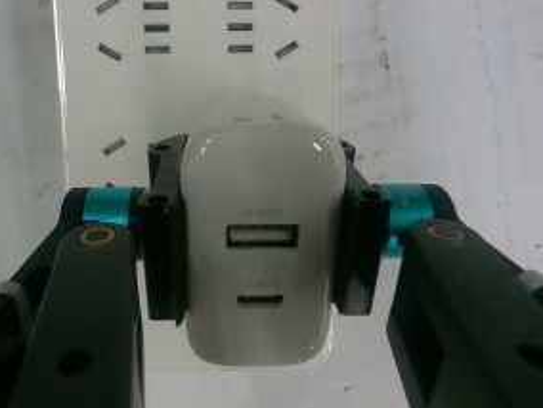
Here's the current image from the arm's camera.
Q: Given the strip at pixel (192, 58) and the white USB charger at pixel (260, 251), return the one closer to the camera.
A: That's the white USB charger.
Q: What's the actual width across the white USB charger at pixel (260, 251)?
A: 3.0 centimetres, roughly.
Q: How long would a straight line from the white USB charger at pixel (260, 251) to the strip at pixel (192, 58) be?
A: They're about 6.9 centimetres apart.
